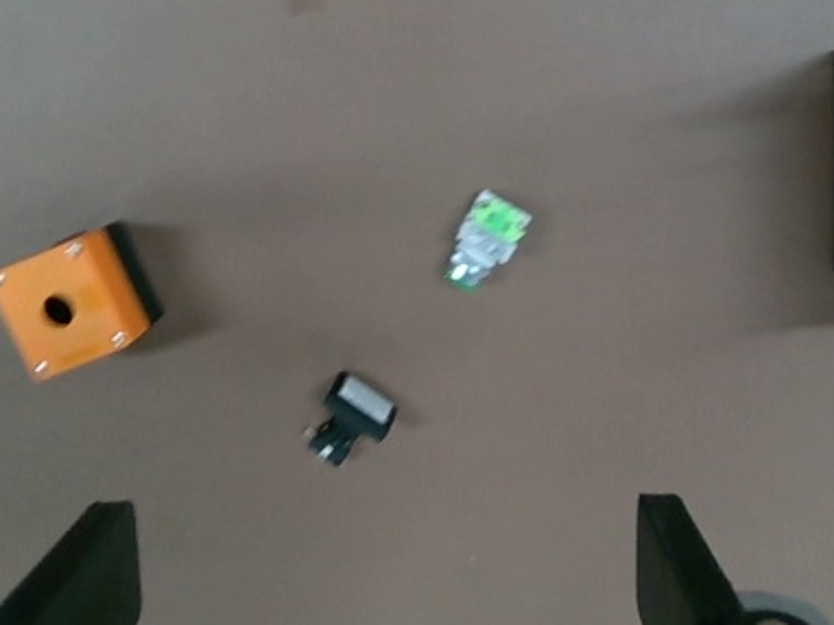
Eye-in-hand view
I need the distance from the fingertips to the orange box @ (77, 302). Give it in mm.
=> 441
